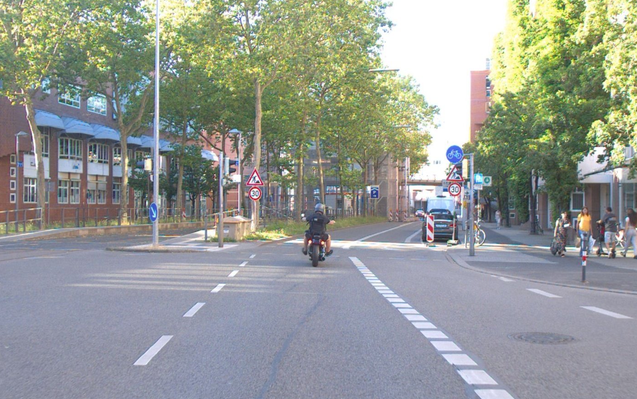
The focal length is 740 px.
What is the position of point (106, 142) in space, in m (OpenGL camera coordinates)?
(-21.70, 5.58, -75.50)

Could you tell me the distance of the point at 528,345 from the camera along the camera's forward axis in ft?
26.0

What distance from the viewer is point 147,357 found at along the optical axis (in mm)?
7193

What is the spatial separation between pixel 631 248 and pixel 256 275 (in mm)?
15581

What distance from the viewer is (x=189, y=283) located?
14.4m

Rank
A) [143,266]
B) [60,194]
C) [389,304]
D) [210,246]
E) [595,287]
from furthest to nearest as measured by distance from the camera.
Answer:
[60,194]
[210,246]
[143,266]
[595,287]
[389,304]

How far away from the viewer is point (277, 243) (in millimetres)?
29610

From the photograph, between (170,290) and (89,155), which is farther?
(89,155)

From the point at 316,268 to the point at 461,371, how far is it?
11.9 metres

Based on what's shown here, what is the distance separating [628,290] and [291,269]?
7.52 meters

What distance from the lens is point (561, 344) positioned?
8056 mm

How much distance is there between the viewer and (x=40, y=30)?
3555 centimetres

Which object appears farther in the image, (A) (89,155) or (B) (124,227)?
(A) (89,155)

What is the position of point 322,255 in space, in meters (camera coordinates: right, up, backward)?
(0.09, -1.36, -18.69)

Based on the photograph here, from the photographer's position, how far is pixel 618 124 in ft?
77.9

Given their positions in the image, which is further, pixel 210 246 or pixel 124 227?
pixel 124 227

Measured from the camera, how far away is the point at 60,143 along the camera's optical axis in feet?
220

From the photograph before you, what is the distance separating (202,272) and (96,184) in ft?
200

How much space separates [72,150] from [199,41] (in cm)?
3968

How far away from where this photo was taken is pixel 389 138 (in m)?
79.3

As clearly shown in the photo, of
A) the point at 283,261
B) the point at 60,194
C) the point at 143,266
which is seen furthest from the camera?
the point at 60,194

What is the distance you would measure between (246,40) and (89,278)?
21.4m

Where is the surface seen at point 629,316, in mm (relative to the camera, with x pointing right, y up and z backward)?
(4350, -1559, -10321)
